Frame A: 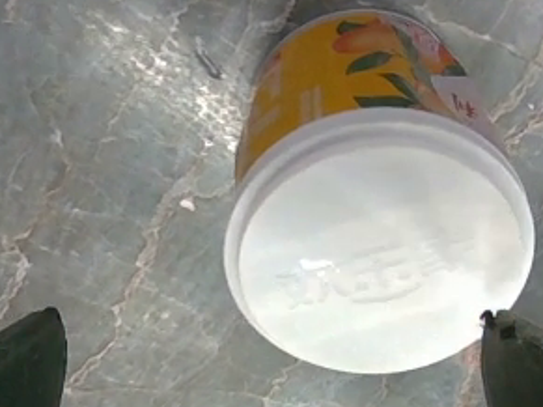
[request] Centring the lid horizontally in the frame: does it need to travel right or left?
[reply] left
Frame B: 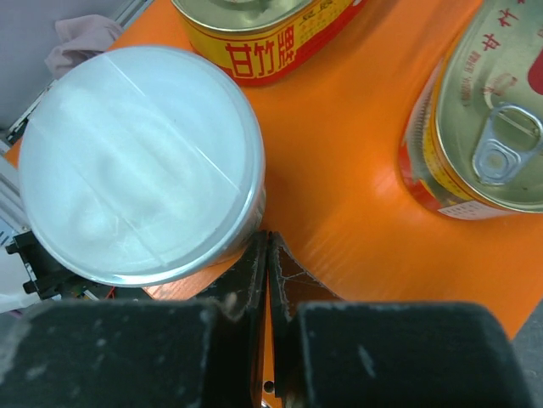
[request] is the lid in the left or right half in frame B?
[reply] left
